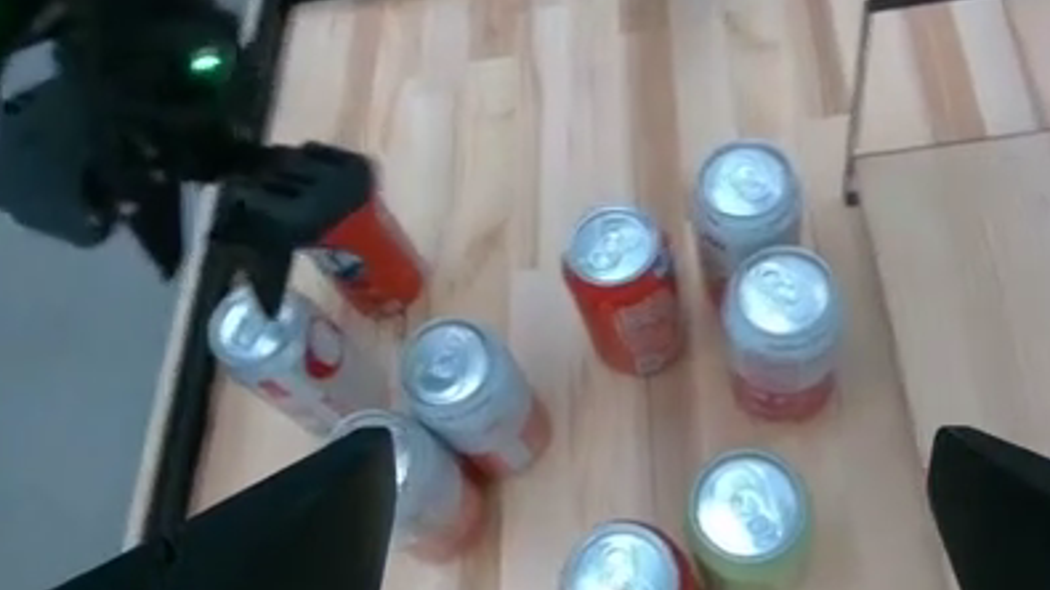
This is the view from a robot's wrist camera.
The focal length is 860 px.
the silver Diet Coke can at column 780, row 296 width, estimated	6 cm.
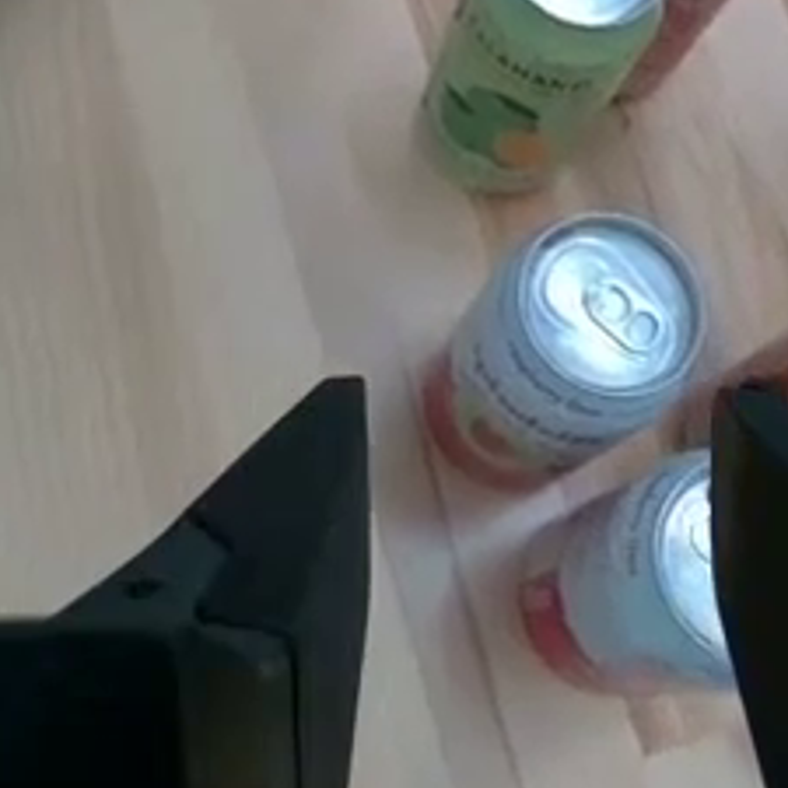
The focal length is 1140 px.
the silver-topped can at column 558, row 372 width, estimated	6 cm.
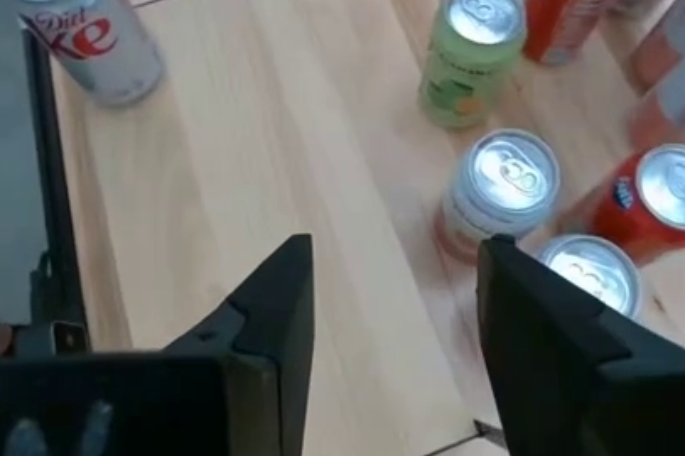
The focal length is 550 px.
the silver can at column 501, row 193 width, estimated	6 cm.
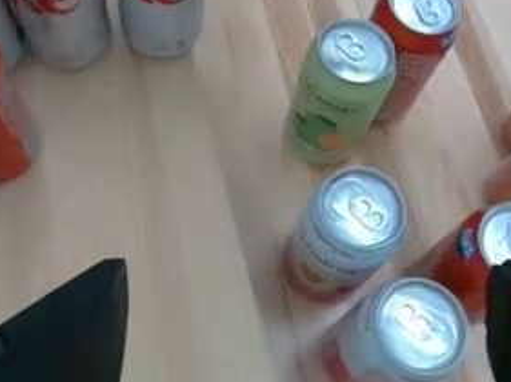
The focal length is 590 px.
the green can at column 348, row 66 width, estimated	6 cm.
